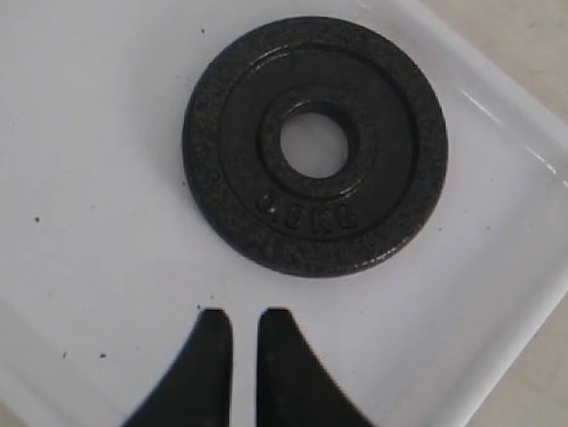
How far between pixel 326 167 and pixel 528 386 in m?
0.101

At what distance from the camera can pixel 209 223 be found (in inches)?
8.48

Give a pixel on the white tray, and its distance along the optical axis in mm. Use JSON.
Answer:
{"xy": [14, 93], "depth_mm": 221}

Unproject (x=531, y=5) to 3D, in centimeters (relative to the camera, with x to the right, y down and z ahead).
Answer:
(9.5, -8.0, 24.8)

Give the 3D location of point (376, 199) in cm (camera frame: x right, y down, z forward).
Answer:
(3.1, -0.5, 21.8)

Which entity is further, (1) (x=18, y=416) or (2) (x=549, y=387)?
(2) (x=549, y=387)

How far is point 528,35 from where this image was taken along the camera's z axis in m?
0.246

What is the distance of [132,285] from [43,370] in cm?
3.9

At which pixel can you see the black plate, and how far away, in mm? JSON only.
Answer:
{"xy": [317, 145], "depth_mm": 228}

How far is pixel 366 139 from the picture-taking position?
0.721 ft

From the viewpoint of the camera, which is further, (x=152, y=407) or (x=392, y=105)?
(x=392, y=105)

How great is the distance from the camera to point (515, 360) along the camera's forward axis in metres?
0.226

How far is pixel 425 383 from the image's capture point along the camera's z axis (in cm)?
22.2

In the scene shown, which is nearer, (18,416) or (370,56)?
(18,416)

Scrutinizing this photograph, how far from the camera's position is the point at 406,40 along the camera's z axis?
0.780 ft

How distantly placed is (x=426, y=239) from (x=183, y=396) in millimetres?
158

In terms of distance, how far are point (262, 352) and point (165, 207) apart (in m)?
0.130

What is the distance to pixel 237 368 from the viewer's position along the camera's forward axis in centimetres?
21.7

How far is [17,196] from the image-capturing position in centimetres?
21.6
